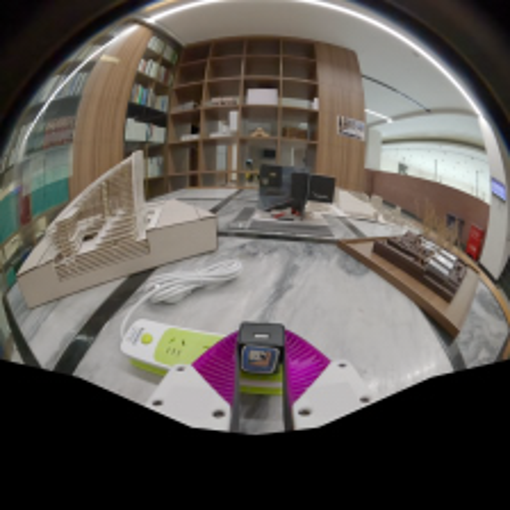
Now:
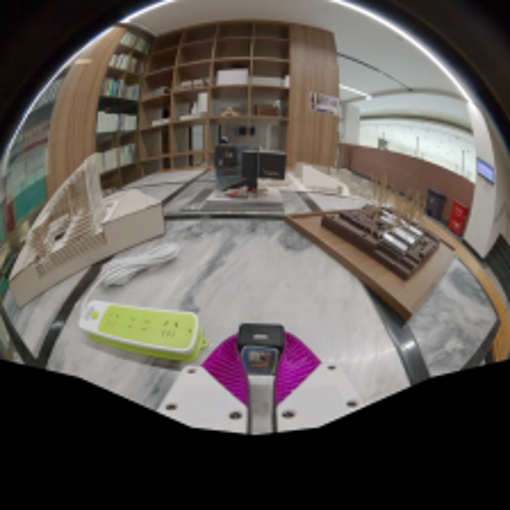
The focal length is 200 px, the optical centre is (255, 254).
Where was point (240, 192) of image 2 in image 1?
[285, 213]
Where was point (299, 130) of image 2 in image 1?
[327, 155]
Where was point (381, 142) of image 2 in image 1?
[401, 167]
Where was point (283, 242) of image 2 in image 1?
[343, 267]
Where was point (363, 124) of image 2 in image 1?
[384, 148]
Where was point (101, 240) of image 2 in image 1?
[143, 248]
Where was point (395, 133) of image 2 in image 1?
[414, 157]
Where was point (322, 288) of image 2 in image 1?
[389, 311]
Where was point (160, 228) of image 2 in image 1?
[212, 243]
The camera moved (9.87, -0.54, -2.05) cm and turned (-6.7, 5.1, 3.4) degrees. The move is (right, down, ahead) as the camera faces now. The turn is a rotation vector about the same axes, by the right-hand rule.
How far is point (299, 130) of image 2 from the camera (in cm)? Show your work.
In image 1: (327, 155)
Lens distortion: too large to triangulate
Depth ≈ 225.8 cm
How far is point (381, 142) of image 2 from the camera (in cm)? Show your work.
In image 1: (401, 167)
Lens distortion: too large to triangulate
Depth ≈ 503.1 cm
